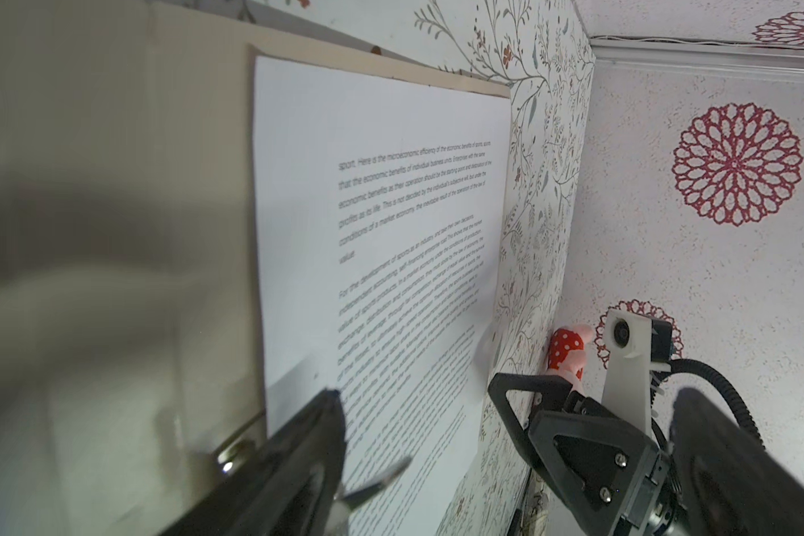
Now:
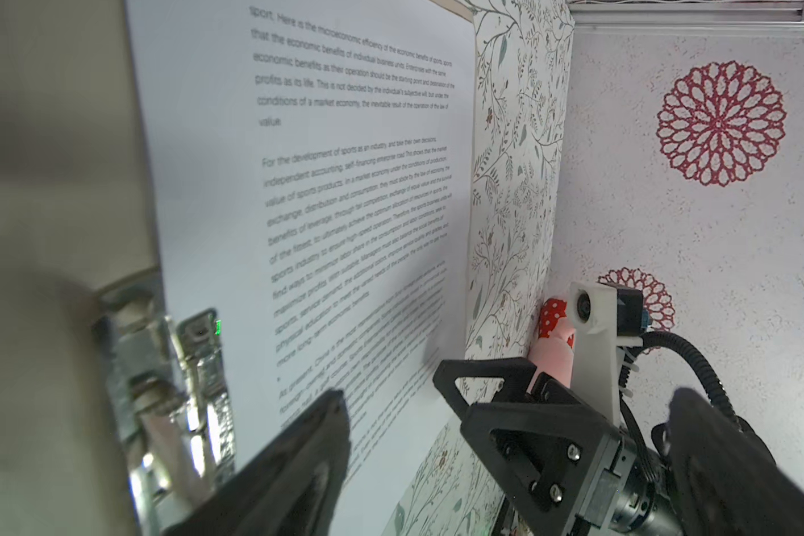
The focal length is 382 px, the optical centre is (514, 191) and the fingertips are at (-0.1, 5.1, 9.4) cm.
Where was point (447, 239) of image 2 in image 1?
[477, 303]
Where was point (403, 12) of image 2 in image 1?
[453, 112]
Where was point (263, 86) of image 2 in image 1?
[344, 228]
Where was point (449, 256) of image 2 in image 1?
[478, 318]
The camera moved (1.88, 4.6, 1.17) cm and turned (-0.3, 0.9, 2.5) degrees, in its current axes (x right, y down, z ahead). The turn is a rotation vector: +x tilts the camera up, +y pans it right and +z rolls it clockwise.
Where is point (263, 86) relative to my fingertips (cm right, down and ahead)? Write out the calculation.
Same point in image 1: (344, 228)
Lens distortion: small
Corrected for the turn = (344, 228) rotated by (0.3, -0.9, -2.5) degrees = (339, 234)
Disparity in y = 234 − 86 = 148 px
Pixels from centre = 234 − 191 = 43 px
Depth = (focal length × move down − pixels from centre × move ahead) / disparity = (382 × 4.6 − 43 × 1.17) / 148 = (1757.2 − 50.31) / 148 = 1706.89 / 148 = 11.5 cm
Right of the camera ≈ -7.5 cm
Down from the camera ≈ -3.0 cm
Offset = (right, down, depth) − fingertips = (-7.5, -3.0, 11.5) − (-0.1, 5.1, 9.4) = (-7.4, -8.1, 2.1) cm
Between the fingers? no
